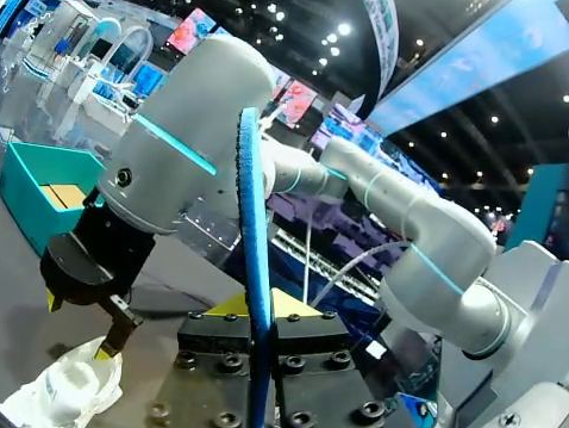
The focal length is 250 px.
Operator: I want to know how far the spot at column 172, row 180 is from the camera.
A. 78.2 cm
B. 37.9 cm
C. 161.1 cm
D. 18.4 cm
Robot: D.
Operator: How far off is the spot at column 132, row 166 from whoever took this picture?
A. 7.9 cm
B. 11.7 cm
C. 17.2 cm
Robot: C.
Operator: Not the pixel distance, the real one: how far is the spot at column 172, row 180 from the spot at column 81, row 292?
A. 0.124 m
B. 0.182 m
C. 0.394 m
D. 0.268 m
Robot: A.
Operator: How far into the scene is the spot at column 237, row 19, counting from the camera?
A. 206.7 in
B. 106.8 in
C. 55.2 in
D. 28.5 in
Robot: A.
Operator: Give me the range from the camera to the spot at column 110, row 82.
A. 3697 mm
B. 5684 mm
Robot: A.
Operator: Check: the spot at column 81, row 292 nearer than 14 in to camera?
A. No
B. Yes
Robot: B.
